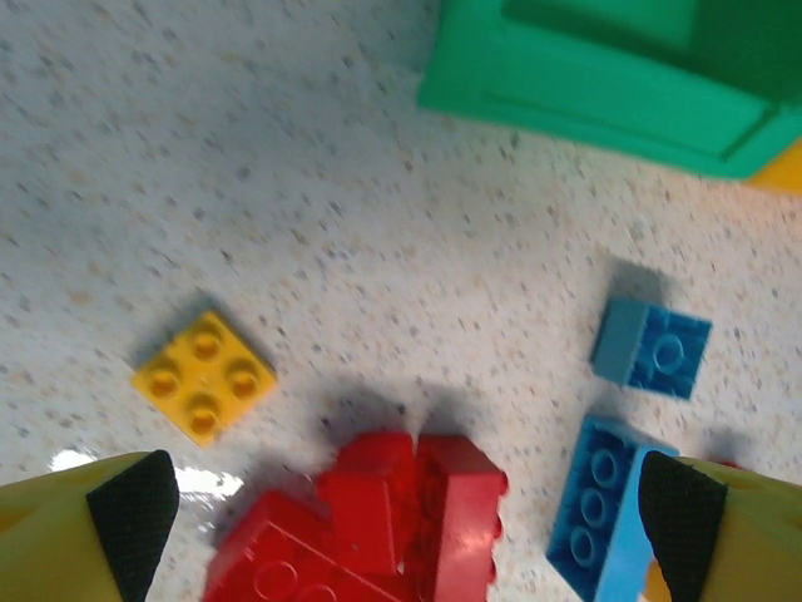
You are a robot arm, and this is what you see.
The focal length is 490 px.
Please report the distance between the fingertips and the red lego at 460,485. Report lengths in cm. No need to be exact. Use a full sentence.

The distance separating the red lego at 460,485 from the fingertips is 7 cm.

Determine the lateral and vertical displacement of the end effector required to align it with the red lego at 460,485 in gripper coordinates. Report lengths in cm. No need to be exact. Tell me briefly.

Move the gripper 2 cm right and 5 cm down.

